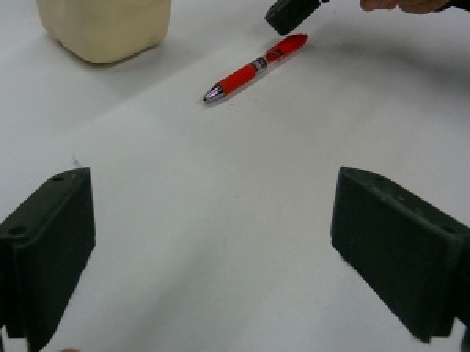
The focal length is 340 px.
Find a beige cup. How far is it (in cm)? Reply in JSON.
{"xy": [104, 11], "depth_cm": 22.4}
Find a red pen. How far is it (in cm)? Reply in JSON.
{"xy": [294, 41], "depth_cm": 30.5}
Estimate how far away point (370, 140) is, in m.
0.244
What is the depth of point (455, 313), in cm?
6.9
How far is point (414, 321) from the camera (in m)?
0.074
